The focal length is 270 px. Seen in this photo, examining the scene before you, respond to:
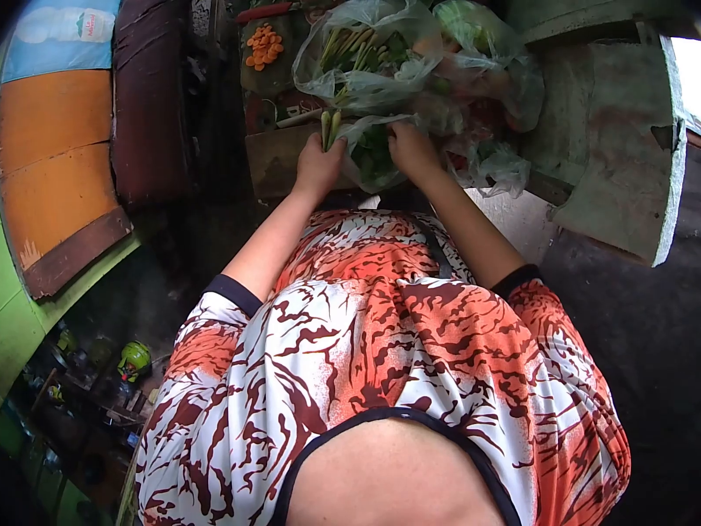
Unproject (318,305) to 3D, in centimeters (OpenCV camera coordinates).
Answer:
(-2.4, 3.2, 20.3)

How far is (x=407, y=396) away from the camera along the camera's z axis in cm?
16.4

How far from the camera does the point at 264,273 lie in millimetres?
350

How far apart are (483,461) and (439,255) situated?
23.8 centimetres

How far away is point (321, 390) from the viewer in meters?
0.166

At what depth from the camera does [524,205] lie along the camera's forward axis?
1.246m

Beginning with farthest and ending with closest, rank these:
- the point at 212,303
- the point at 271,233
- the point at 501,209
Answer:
the point at 501,209
the point at 271,233
the point at 212,303

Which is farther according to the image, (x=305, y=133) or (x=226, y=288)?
(x=305, y=133)

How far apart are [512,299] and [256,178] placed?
0.546 meters

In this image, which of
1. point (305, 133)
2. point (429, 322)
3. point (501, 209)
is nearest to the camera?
point (429, 322)

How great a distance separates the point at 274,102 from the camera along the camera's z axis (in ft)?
1.599

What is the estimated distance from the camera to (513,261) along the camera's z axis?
13.18 inches

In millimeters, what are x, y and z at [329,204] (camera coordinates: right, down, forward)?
(-90, -256, 1160)

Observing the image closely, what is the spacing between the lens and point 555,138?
15.20 inches

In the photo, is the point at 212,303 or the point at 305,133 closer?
the point at 212,303

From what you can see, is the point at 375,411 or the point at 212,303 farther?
the point at 212,303

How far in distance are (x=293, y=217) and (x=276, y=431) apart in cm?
29.4

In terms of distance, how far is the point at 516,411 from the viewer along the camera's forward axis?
138 mm

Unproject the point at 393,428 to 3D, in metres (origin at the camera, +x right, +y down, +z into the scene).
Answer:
(0.028, 0.111, 0.155)

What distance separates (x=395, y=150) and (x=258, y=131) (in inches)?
12.32

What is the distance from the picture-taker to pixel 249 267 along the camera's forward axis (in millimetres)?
345

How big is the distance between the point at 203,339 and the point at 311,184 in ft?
0.840

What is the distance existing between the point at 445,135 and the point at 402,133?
15.0 centimetres
